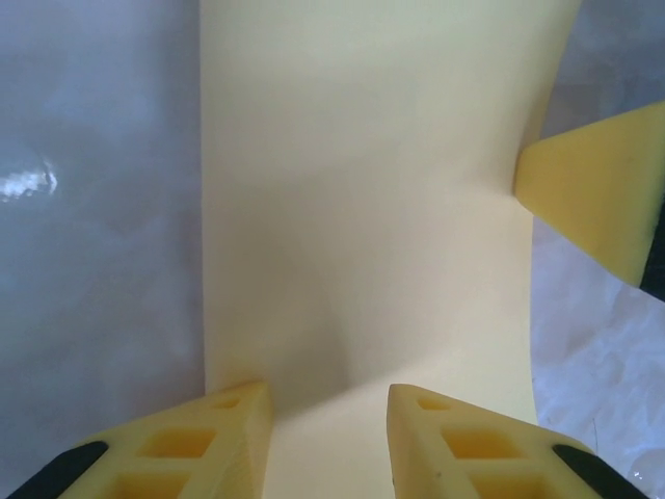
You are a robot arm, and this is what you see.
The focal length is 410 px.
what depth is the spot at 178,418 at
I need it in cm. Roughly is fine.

7 centimeters.

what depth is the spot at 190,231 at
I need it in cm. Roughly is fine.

8 centimeters.

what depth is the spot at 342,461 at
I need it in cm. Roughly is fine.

11 centimeters.

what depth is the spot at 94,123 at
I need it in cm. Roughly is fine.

7 centimeters.

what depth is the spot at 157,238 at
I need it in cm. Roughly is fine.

8 centimeters.

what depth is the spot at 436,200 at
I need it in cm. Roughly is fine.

10 centimeters.

